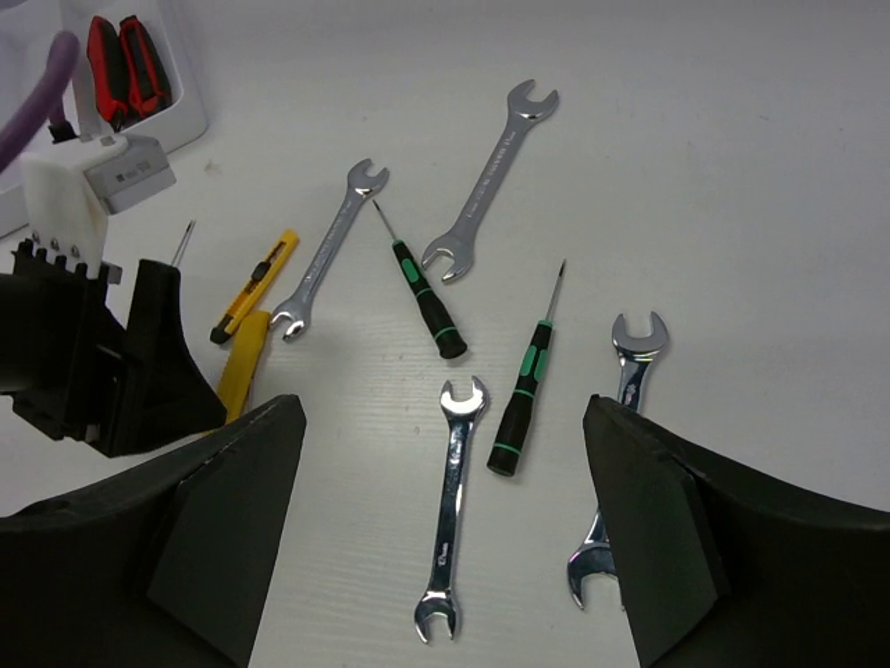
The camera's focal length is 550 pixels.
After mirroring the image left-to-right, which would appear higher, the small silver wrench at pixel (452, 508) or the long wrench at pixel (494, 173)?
the long wrench

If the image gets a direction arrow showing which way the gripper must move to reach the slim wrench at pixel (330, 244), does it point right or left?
left

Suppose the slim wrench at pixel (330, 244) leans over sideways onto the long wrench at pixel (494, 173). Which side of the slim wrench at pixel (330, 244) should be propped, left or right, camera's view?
right

